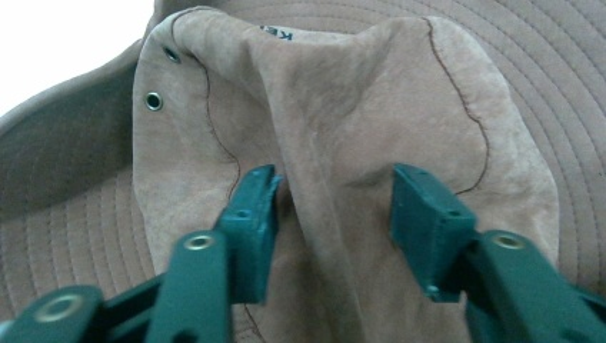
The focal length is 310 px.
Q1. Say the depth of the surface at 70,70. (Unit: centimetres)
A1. about 21.5 centimetres

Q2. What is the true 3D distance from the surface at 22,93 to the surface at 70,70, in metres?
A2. about 0.036 metres

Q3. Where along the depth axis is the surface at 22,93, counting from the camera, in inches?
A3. about 8.4 inches

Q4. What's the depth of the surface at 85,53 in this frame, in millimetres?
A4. about 216 millimetres

